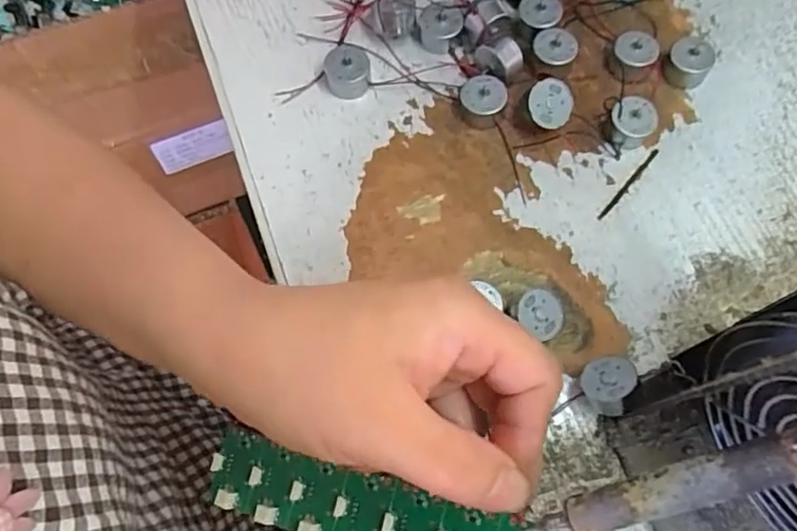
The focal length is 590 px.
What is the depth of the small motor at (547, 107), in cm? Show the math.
Endpoints: (549, 77), (549, 131)
Actual span ≈ 2.8 cm
Apparent span = 131 − 77 = 54 px
Distance = focal length × actual span ÷ apparent span = 590 × 2.8 ÷ 54 = 30.6 cm
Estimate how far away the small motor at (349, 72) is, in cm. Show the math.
Endpoints: (346, 44), (346, 100)
Actual span ≈ 3.0 cm
Apparent span = 100 − 44 = 56 px
Distance = focal length × actual span ÷ apparent span = 590 × 3.0 ÷ 56 = 31.6 cm
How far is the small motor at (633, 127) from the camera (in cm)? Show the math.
Endpoints: (632, 94), (632, 149)
Actual span ≈ 2.8 cm
Apparent span = 149 − 94 = 55 px
Distance = focal length × actual span ÷ apparent span = 590 × 2.8 ÷ 55 = 30.0 cm
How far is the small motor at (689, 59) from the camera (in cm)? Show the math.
Endpoints: (689, 35), (689, 91)
Actual span ≈ 3.0 cm
Apparent span = 91 − 35 = 56 px
Distance = focal length × actual span ÷ apparent span = 590 × 3.0 ÷ 56 = 31.6 cm
